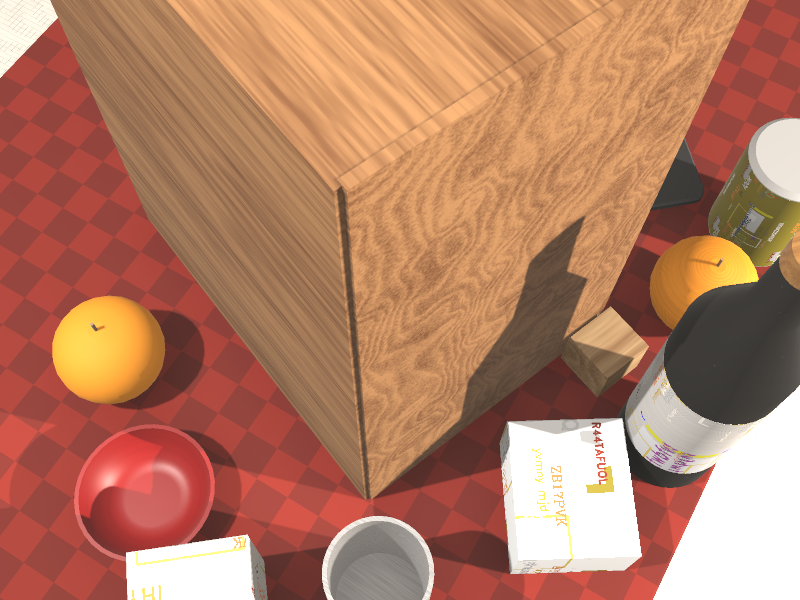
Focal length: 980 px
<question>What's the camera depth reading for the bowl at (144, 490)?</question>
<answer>about 0.713 m</answer>
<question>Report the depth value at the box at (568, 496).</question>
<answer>about 0.663 m</answer>
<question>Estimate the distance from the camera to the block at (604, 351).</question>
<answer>about 0.722 m</answer>
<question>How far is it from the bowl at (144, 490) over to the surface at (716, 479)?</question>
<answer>about 1.013 m</answer>
